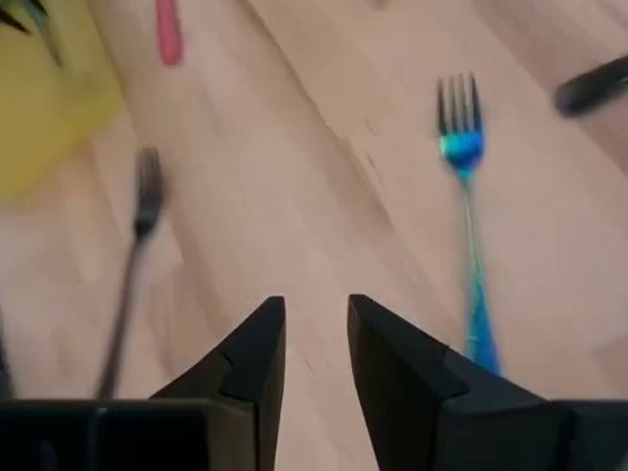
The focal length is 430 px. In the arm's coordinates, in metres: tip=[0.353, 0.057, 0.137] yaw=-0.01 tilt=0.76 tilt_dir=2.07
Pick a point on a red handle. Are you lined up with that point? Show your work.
Red handle: pixel (169, 30)
Where the gripper would land if lowered vertically: (411, 338)
Error right in the picture ≈ -0.179 m
Error up in the picture ≈ 0.264 m
Picture right, in the arm's axes = (cos(yaw), sin(yaw)) = (cos(-0.01), sin(-0.01)) = (1.000, -0.010)
Picture up, in the arm's axes = (-sin(yaw), cos(yaw)) = (0.010, 1.000)
Move = error right × picture right + error up × picture up = -0.179 × (1.000, -0.010) + 0.264 × (0.010, 1.000) = (-0.176, 0.266) m
New position = tip + move = (0.353, 0.057) + (-0.176, 0.266) = (0.177, 0.323) m
Distance to move = √((-0.176)² + 0.266²) = 0.319 m
Lined up (within 0.02 m)? 0.319 ≥ 0.02, so no
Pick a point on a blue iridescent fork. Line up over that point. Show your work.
Blue iridescent fork: pixel (459, 118)
Where the gripper would land if lowered vertically: (411, 338)
Error right in the picture ≈ 0.040 m
Error up in the picture ≈ 0.127 m
Picture right, in the arm's axes = (cos(yaw), sin(yaw)) = (cos(-0.01), sin(-0.01)) = (1.000, -0.010)
Picture up, in the arm's axes = (-sin(yaw), cos(yaw)) = (0.010, 1.000)
Move = error right × picture right + error up × picture up = 0.040 × (1.000, -0.010) + 0.127 × (0.010, 1.000) = (0.041, 0.127) m
New position = tip + move = (0.353, 0.057) + (0.041, 0.127) = (0.394, 0.184) m
Distance to move = √(0.041² + 0.127²) = 0.133 m
Lined up before the move (within 0.02 m)? 0.133 ≥ 0.02, so no
